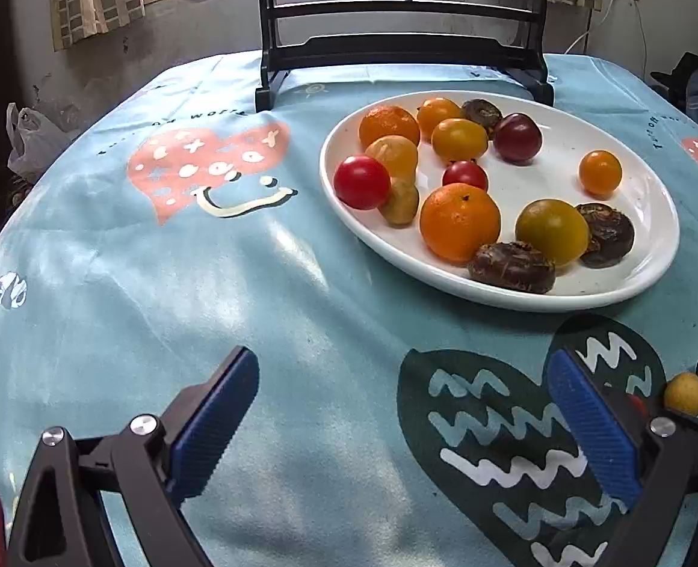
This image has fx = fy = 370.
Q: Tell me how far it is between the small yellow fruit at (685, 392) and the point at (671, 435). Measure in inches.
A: 4.4 in
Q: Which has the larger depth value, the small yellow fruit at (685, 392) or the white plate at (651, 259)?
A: the white plate
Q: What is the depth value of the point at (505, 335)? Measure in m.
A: 0.171 m
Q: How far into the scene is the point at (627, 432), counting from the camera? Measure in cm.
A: 6.0 cm
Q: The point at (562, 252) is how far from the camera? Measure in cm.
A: 16.8 cm
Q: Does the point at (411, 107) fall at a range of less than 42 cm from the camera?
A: yep
